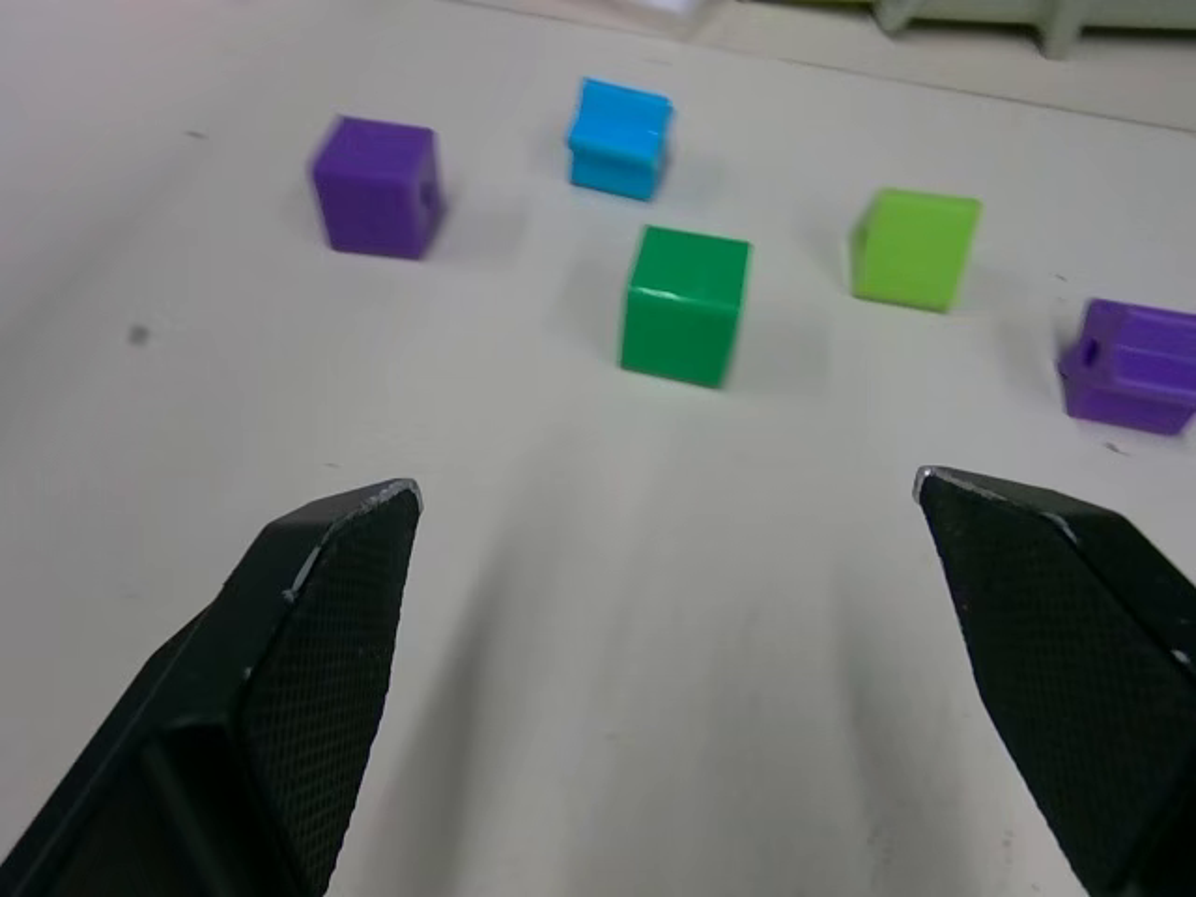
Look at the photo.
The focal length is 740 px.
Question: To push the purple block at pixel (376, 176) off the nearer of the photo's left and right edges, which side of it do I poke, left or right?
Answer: right

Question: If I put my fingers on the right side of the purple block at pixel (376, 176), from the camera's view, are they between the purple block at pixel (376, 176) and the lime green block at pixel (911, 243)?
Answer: yes

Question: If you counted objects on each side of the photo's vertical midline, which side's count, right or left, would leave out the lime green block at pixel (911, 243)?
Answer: left

